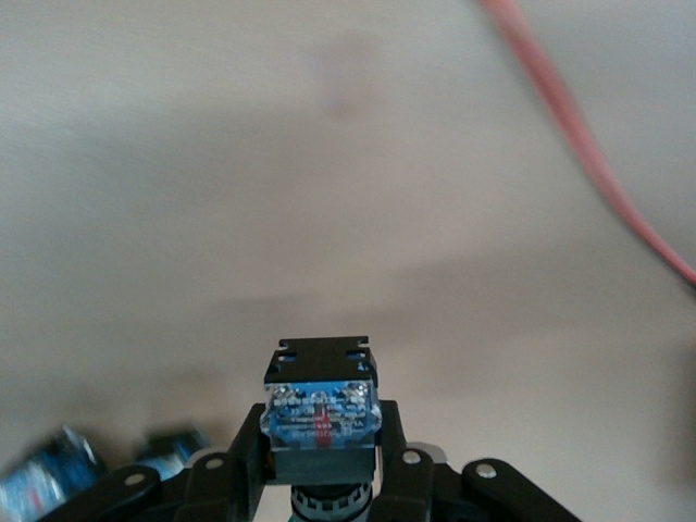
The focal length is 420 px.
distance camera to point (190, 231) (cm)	19.3
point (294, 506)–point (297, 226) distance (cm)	11.2
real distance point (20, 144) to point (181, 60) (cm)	7.9
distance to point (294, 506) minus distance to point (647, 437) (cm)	-11.7
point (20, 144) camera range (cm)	17.6
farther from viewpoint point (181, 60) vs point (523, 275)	point (523, 275)
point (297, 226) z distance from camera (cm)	19.3
